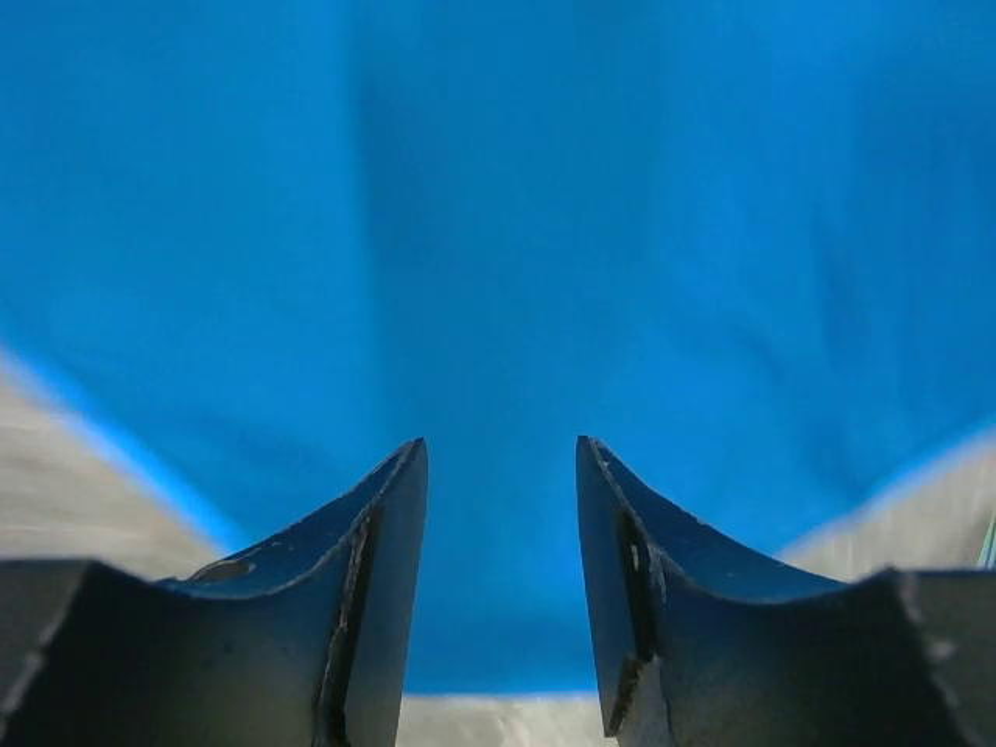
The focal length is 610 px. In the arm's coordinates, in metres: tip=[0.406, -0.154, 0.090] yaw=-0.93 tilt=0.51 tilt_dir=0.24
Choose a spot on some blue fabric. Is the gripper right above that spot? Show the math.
Blue fabric: pixel (313, 234)
Where the gripper would land: (456, 344)
Offset right in the picture ≈ -0.043 m
Offset up in the picture ≈ 0.042 m
Picture right, in the arm's axes = (cos(yaw), sin(yaw)) = (cos(-0.93), sin(-0.93)) = (0.598, -0.802)
Picture up, in the arm's axes = (-sin(yaw), cos(yaw)) = (0.802, 0.598)
Move = offset right × picture right + offset up × picture up = -0.043 × (0.598, -0.802) + 0.042 × (0.802, 0.598) = (0.008, 0.060) m
Goal = tip + move = (0.406, -0.154) + (0.008, 0.060) = (0.414, -0.094) m
Distance to move = √(0.008² + 0.060²) = 0.061 m
Lined up (within 0.02 m)? 0.061 ≥ 0.02, so no
